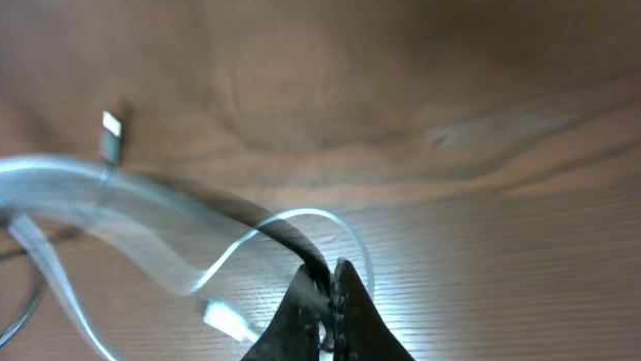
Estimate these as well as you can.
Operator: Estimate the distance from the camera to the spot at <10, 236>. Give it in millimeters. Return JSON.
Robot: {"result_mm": 282}
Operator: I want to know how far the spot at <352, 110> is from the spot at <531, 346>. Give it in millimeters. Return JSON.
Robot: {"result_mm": 196}
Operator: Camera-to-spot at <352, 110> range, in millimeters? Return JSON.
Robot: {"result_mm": 222}
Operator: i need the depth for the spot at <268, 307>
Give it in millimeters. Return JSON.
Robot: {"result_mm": 245}
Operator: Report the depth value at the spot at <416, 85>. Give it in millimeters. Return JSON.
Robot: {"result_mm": 214}
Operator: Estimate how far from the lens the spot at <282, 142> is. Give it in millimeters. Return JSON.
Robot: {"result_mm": 233}
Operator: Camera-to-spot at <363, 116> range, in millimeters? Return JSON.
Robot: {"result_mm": 221}
